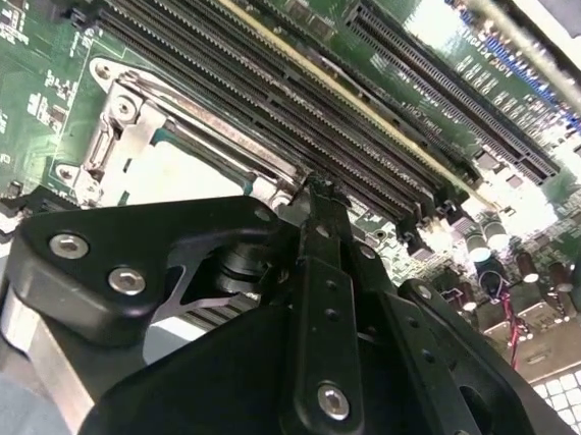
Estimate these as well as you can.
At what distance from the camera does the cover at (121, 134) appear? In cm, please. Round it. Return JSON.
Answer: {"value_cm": 15}
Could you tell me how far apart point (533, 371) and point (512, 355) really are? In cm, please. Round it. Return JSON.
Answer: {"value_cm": 1}
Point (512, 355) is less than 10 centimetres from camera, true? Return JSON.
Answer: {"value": false}
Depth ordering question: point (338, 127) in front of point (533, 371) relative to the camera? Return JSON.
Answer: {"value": true}
